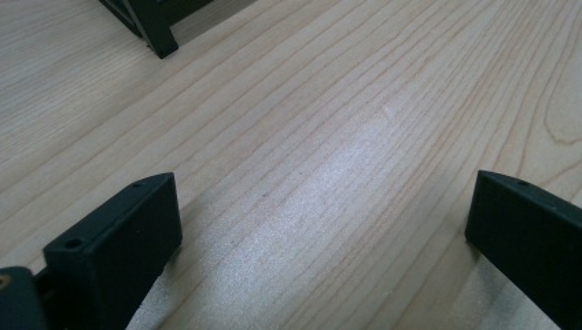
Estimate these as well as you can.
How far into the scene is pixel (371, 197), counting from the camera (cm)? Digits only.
14.5
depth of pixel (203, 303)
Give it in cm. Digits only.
12.5
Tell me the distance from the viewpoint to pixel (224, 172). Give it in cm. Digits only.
15.3
